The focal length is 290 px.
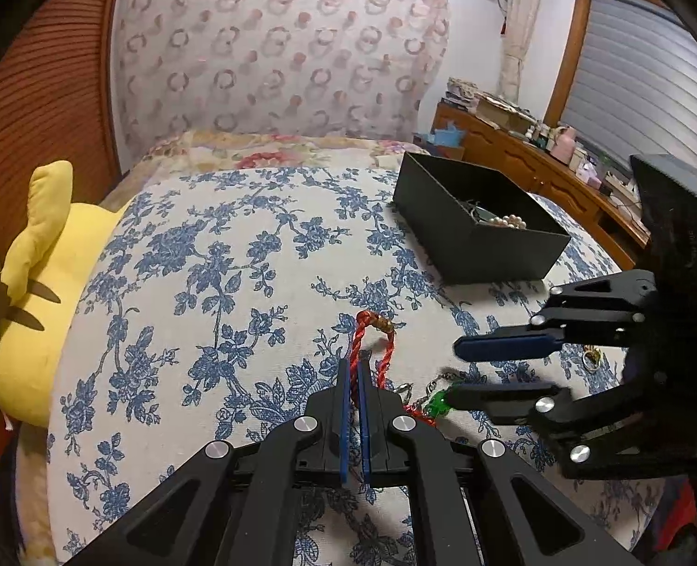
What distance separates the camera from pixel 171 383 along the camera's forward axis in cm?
12.1

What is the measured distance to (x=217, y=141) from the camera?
1.051 meters

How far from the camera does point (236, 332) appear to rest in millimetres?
151

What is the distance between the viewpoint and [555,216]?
1.286ft

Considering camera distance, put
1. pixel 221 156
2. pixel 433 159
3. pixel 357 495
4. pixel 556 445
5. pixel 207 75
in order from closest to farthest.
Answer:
pixel 556 445, pixel 357 495, pixel 433 159, pixel 221 156, pixel 207 75

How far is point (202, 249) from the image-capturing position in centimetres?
19.5

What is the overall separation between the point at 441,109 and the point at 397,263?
226.5 centimetres

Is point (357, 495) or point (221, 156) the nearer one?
point (357, 495)

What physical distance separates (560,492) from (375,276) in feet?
0.571

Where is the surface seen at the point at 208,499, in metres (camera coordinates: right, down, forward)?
(-0.033, 0.049, 0.046)

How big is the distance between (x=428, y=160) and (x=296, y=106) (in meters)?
1.856

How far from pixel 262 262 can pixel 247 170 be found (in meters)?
0.165

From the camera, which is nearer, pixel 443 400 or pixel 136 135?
pixel 443 400

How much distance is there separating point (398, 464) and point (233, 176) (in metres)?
0.309

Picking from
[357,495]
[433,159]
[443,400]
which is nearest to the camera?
[357,495]

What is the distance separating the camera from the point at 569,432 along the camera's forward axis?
7.3 centimetres

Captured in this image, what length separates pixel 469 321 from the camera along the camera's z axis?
184 millimetres

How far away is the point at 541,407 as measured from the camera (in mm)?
88

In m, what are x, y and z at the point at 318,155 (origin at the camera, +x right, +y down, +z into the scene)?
(-0.125, -0.526, 1.091)

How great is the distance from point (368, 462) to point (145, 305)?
164mm

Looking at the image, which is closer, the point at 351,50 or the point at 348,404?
the point at 348,404

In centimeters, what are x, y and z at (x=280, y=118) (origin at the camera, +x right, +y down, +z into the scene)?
(-47.4, -114.9, 171.8)

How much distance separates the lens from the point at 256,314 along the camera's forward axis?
162 millimetres
